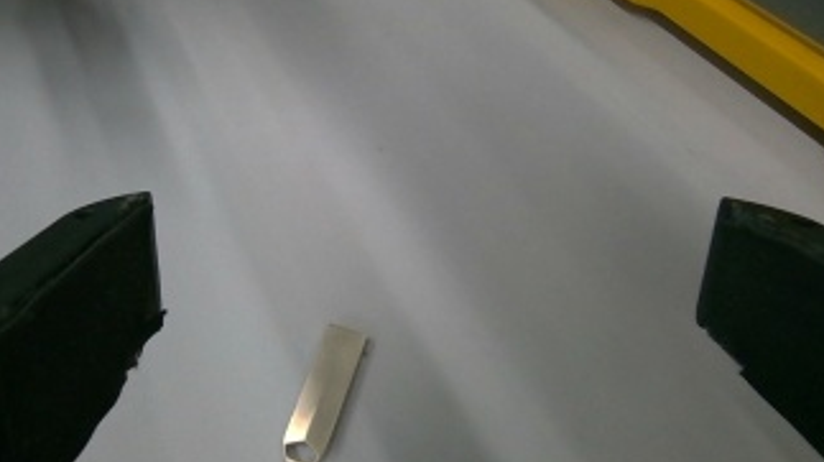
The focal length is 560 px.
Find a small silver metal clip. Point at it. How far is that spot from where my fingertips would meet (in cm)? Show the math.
Where the fingertips would meet: at (415, 210), depth ≈ 11.2 cm
Small silver metal clip: at (315, 419), depth ≈ 14.9 cm
Forward = object depth − fingertip depth = 14.9 − 11.2 = 3.7 cm
Right of the fingertips ≈ -2.4 cm
Down from the fingertips ≈ 5.9 cm
Total distance = √(forward² + right² + down²) = √(3.7² + (-2.4)² + 5.9²) = 7.4 cm
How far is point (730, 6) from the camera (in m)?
0.186
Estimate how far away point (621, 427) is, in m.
0.141
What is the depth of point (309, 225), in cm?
18.5
